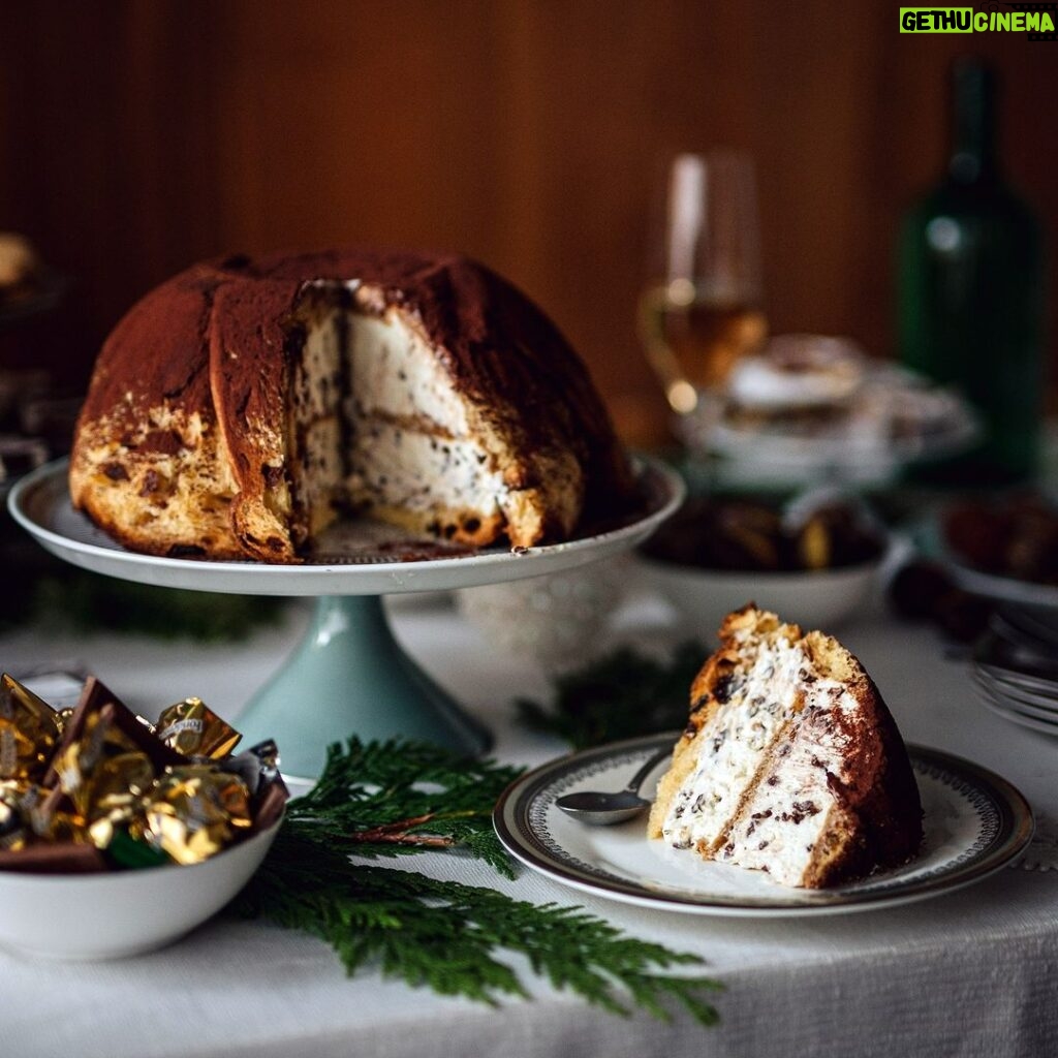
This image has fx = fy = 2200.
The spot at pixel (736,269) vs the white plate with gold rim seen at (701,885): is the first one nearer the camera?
No
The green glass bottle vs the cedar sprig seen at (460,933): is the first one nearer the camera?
No
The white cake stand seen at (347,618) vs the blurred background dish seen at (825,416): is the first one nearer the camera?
Yes
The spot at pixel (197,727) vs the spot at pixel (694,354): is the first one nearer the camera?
Yes
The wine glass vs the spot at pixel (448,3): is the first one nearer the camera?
Yes
